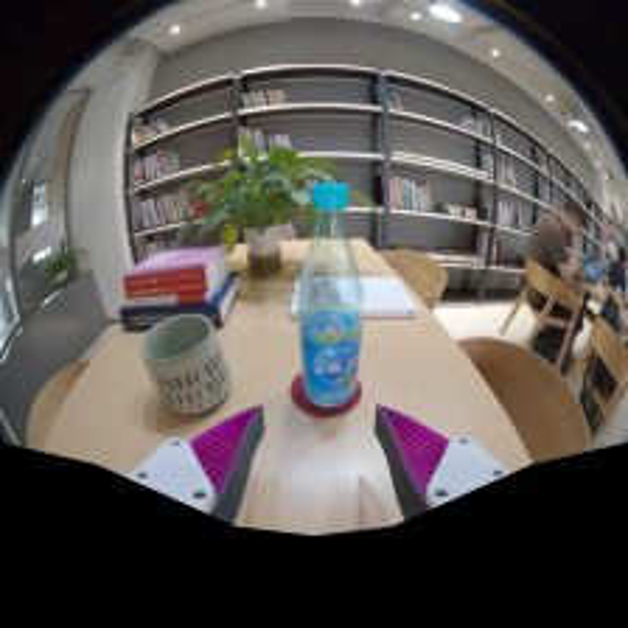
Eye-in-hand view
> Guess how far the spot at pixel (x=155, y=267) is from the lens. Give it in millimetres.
390 millimetres, roughly.
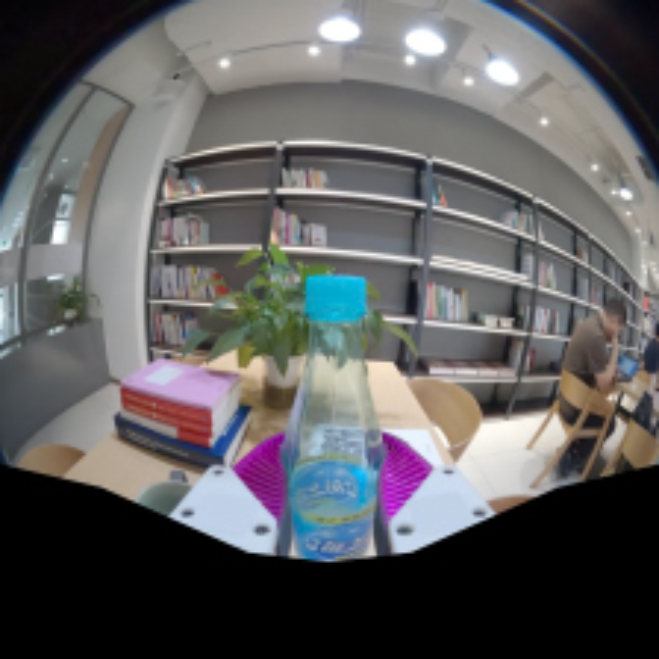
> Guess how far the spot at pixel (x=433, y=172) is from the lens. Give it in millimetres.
1717 millimetres, roughly.
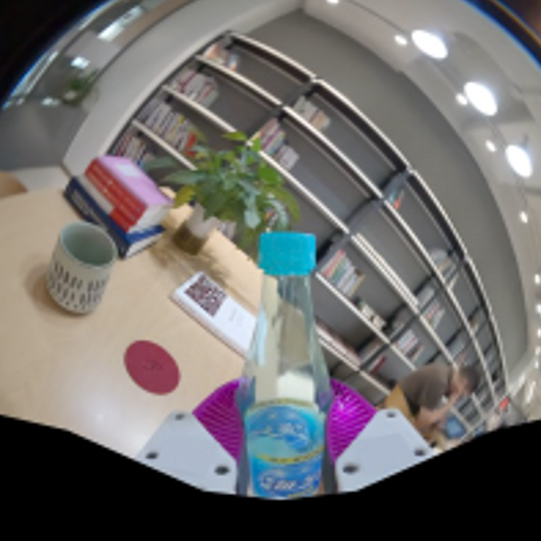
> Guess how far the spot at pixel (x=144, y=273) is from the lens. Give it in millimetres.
436 millimetres, roughly.
